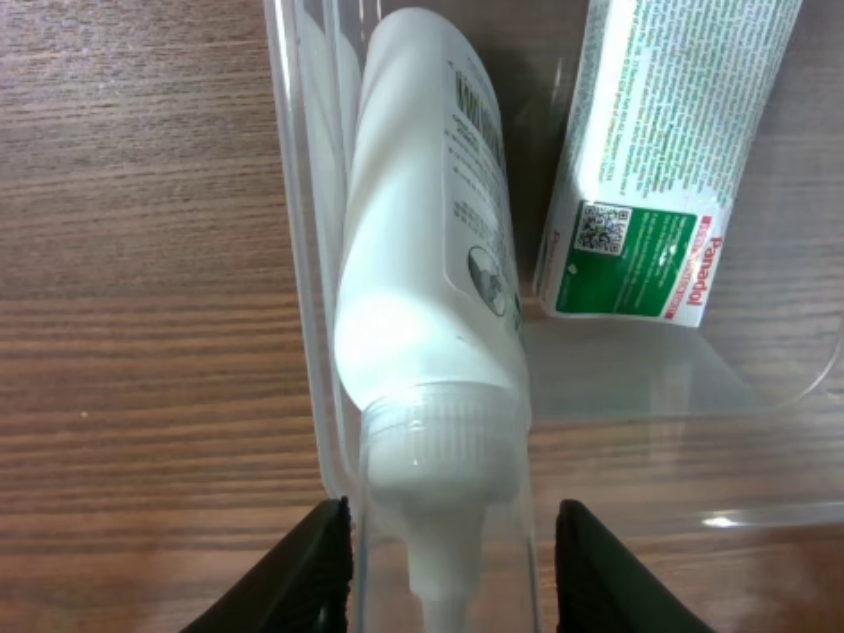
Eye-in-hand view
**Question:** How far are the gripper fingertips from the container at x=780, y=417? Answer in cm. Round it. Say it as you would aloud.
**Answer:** nineteen centimetres

